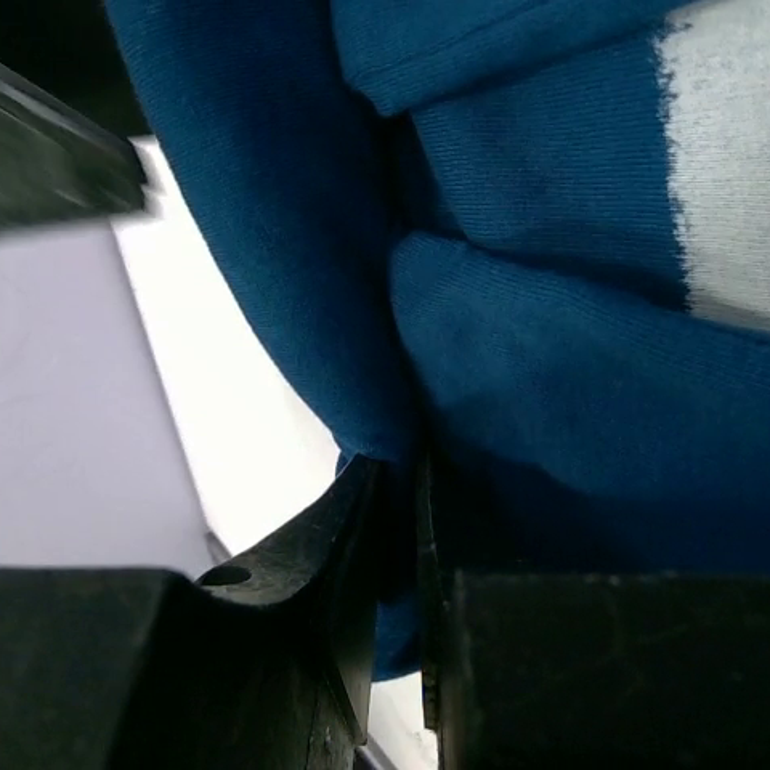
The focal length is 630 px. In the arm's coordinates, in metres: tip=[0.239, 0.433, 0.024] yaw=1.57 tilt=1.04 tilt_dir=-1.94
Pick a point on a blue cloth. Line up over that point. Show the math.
Blue cloth: at (592, 247)
Going straight down, the gripper lands at: (430, 449)
Error right in the image ≈ 0.042 m
Error up in the image ≈ 0.063 m
Image right, in the arm's axes = (cos(yaw), sin(yaw)) = (cos(1.57), sin(1.57)) = (0.001, 1.000)
Image up, in the arm's axes = (-sin(yaw), cos(yaw)) = (-1.000, 0.001)
Move = error right * image right + error up * image up = 0.042 * (0.001, 1.000) + 0.063 * (-1.000, 0.001) = (-0.063, 0.042) m
Target = tip + move = (0.239, 0.433) + (-0.063, 0.042) = (0.176, 0.475) m
Distance to move = sqrt((-0.063)^2 + 0.042^2) = 0.076 m
Already lined up (within 0.02 m)? 0.076 >= 0.02, so no
